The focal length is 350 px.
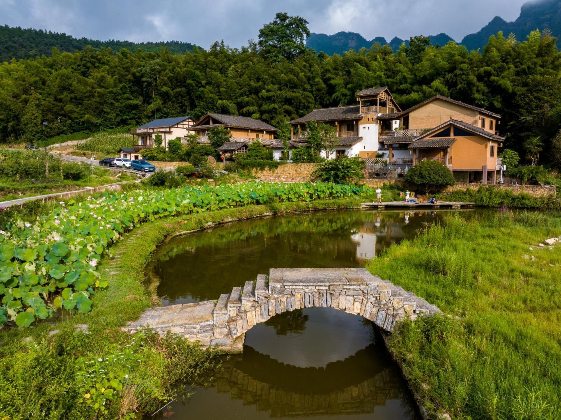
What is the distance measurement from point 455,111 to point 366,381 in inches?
1208

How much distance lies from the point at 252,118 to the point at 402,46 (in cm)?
2157

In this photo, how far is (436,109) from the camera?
3119cm

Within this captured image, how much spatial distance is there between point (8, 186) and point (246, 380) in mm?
18460

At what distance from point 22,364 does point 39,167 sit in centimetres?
2081

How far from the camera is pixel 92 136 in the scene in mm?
51188

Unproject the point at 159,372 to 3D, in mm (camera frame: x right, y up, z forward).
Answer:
(-1740, -2340, 4980)

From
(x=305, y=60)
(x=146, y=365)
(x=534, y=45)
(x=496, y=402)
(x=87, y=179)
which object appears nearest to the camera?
(x=496, y=402)

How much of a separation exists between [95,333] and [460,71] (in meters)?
37.3

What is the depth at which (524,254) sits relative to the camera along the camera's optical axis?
31.6ft

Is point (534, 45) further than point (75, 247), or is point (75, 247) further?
point (534, 45)

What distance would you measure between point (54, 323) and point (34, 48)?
3754 inches

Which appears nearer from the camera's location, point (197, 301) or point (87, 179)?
point (197, 301)

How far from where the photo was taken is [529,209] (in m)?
22.0

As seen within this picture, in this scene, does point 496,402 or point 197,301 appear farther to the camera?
point 197,301

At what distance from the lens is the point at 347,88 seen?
4266 cm

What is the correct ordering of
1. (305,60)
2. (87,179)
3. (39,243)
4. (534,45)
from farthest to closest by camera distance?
1. (305,60)
2. (534,45)
3. (87,179)
4. (39,243)

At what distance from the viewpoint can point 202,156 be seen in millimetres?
33938

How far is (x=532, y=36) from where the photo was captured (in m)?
32.5

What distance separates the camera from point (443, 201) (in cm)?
2467

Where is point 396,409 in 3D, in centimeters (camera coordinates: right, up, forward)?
(164, -283, 490)

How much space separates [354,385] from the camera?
5.40m

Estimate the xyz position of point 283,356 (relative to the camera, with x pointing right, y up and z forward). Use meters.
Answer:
(0.06, -2.56, 6.04)
